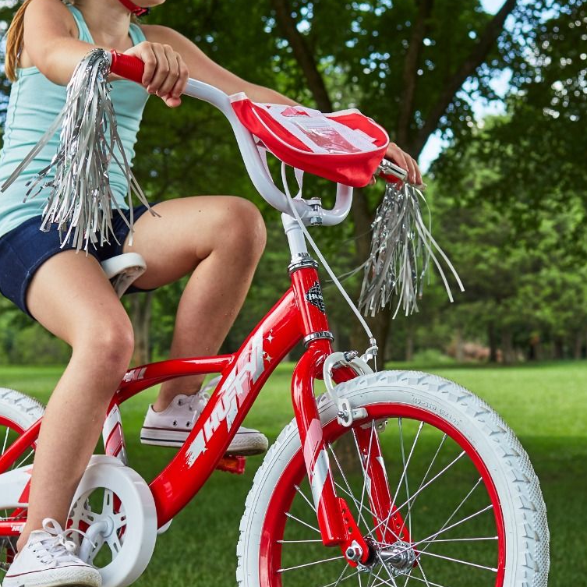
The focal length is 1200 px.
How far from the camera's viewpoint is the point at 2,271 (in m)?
3.22

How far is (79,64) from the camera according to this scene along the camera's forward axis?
2690 millimetres

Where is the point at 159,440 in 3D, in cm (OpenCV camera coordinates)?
(-37, 41, 328)

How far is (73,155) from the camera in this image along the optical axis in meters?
2.73

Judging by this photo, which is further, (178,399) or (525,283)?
(525,283)

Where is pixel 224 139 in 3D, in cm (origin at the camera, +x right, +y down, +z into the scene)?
(-98, -216, 1680)

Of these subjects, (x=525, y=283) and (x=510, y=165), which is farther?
(x=525, y=283)

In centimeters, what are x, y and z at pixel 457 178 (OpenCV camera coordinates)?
(182, -129, 1348)

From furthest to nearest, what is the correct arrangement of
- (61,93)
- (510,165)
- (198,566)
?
1. (510,165)
2. (198,566)
3. (61,93)

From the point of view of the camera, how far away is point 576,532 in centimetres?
870

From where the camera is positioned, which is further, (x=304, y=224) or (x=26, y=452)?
(x=26, y=452)

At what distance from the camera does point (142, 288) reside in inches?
130

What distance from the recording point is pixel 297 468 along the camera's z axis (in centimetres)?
288

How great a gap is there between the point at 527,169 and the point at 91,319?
1128 cm

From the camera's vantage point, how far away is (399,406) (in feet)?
8.84

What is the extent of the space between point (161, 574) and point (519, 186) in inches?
358

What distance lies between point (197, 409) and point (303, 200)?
68 cm

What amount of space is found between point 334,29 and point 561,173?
299 centimetres

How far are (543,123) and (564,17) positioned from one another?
125cm

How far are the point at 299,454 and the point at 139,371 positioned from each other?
0.59m

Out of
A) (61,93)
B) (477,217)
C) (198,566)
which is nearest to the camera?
(61,93)

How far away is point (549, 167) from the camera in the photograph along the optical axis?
13.3m

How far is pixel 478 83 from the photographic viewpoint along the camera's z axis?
12.5 meters
